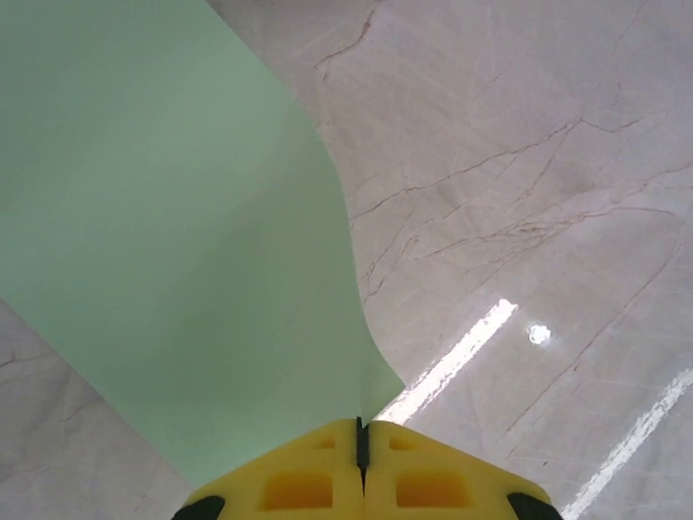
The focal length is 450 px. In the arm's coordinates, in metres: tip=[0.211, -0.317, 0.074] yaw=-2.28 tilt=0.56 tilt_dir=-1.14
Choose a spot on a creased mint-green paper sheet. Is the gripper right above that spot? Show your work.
Creased mint-green paper sheet: at (176, 245)
Spot straight below the gripper: (318, 391)
Error right in the picture ≈ -0.044 m
Error up in the picture ≈ 0.047 m
Picture right, in the arm's axes = (cos(yaw), sin(yaw)) = (cos(-2.28), sin(-2.28)) = (-0.651, -0.759)
Picture up, in the arm's axes = (-sin(yaw), cos(yaw)) = (0.759, -0.651)
Move = error right × picture right + error up × picture up = -0.044 × (-0.651, -0.759) + 0.047 × (0.759, -0.651) = (0.064, 0.003) m
Target = tip + move = (0.211, -0.317) + (0.064, 0.003) = (0.275, -0.314) m
Distance to move = √(0.064² + 0.003²) = 0.064 m
Lined up (within 0.02 m)? 0.064 ≥ 0.02, so no
